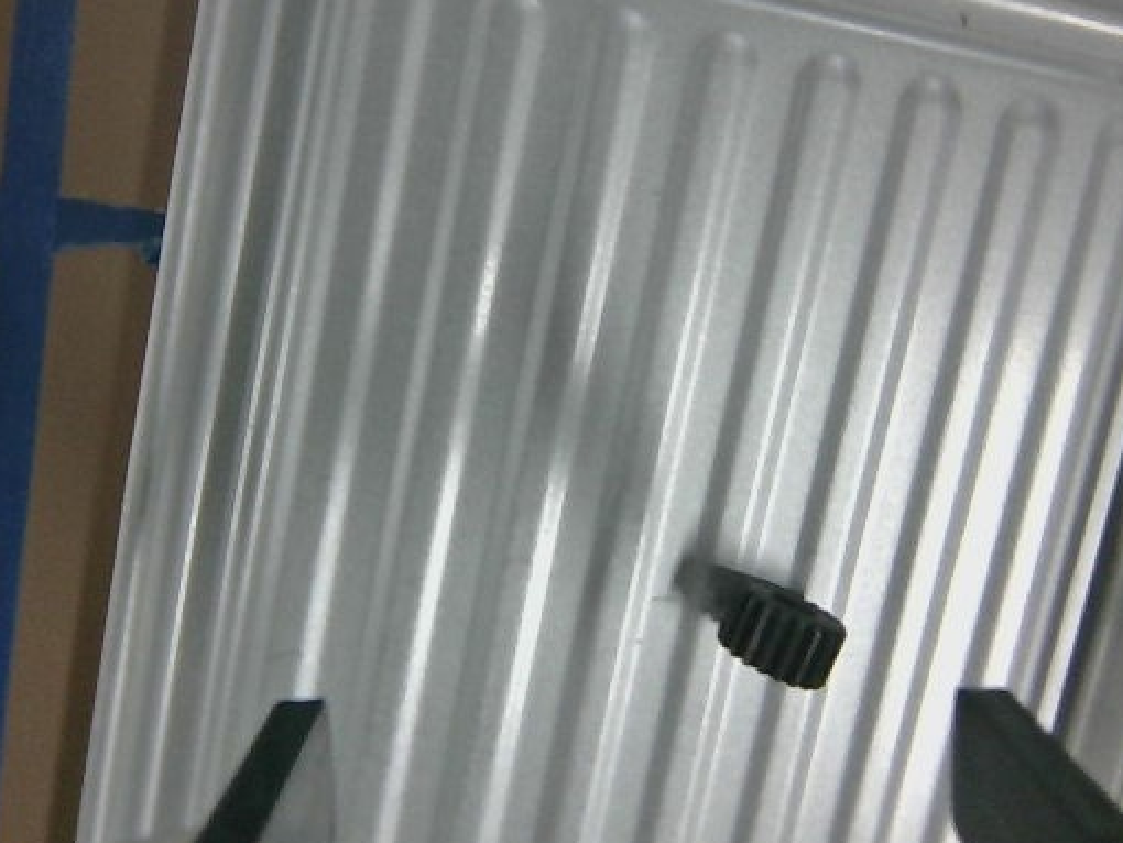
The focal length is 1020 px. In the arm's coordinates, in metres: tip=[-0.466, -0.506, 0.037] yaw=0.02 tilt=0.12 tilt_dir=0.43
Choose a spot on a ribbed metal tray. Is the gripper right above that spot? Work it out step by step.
Ribbed metal tray: pixel (659, 203)
Where the gripper would land: (599, 635)
Error right in the image ≈ 0.012 m
Error up in the image ≈ 0.082 m
Image right, in the arm's axes = (cos(yaw), sin(yaw)) = (cos(0.02), sin(0.02)) = (1.000, 0.020)
Image up, in the arm's axes = (-sin(yaw), cos(yaw)) = (-0.020, 1.000)
Move = error right * image right + error up * image up = 0.012 * (1.000, 0.020) + 0.082 * (-0.020, 1.000) = (0.010, 0.082) m
New position = tip + move = (-0.466, -0.506) + (0.010, 0.082) = (-0.456, -0.424) m
Length of the move = sqrt(0.010^2 + 0.082^2) = 0.083 m
Lined up (within 0.02 m)? 0.083 >= 0.02, so no
